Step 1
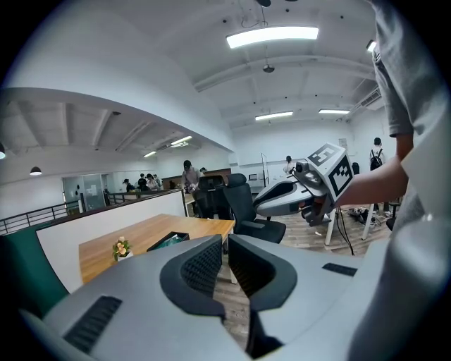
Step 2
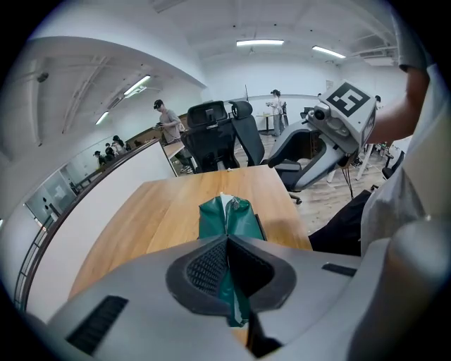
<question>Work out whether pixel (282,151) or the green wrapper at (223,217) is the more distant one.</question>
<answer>Pixel (282,151)</answer>
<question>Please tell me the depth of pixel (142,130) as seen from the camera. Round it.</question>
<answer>13 ft</answer>
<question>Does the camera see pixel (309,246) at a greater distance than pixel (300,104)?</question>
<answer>No</answer>
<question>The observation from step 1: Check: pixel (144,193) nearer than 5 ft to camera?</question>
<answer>No</answer>
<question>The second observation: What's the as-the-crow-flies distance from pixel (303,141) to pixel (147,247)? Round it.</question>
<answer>2 ft</answer>
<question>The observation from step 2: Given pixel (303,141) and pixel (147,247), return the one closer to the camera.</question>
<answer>Pixel (303,141)</answer>
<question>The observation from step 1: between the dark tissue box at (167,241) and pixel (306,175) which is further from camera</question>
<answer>The dark tissue box at (167,241)</answer>
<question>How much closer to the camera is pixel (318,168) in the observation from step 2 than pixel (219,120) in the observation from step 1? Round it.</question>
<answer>11 ft</answer>
